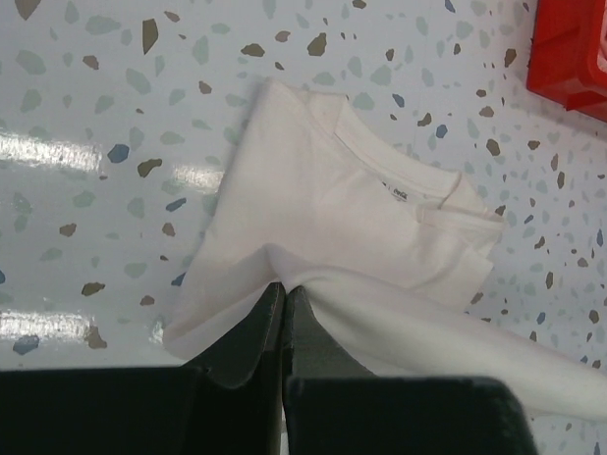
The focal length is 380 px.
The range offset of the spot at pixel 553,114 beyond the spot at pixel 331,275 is 11.3 inches.
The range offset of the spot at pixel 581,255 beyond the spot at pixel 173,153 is 6.8 inches.
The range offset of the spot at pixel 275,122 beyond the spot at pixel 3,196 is 2.6 inches.
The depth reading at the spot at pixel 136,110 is 11.0 inches.
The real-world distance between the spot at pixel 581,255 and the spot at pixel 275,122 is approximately 16.2 inches.
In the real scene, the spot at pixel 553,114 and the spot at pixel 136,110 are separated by 17.5 inches, point to point.
